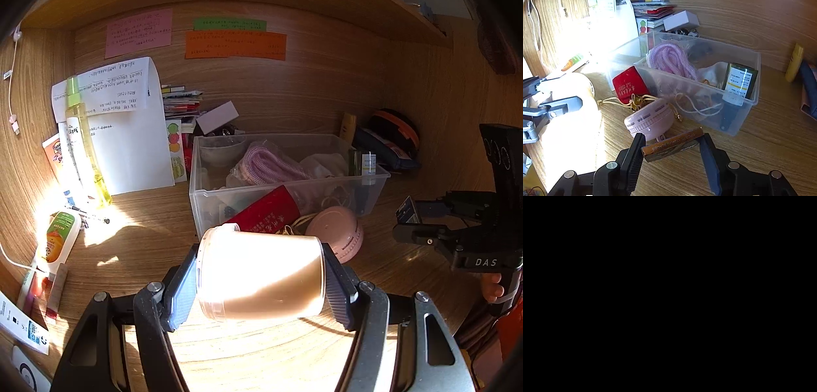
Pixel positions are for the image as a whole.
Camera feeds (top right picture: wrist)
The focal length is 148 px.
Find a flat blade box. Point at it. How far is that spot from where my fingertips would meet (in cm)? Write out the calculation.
Where the fingertips would meet: at (672, 141), depth ~ 12.9 cm
Flat blade box: at (673, 145), depth ~ 9.9 cm
Forward = object depth - fingertip depth = 9.9 - 12.9 = -3.0 cm
Right of the fingertips ~ 0.1 cm
Down from the fingertips ~ -0.6 cm
Distance = sqrt(forward**2 + right**2 + down**2) = sqrt((-3.0)**2 + 0.1**2 + (-0.6)**2) = 3.1 cm
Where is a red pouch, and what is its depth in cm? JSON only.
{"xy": [628, 86], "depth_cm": 22.3}
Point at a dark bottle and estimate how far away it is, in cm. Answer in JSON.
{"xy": [740, 82], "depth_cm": 15.9}
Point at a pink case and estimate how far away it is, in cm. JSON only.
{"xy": [650, 120], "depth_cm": 15.8}
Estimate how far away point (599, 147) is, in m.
0.190
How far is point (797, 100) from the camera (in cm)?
23.9
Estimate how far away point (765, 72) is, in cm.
32.5
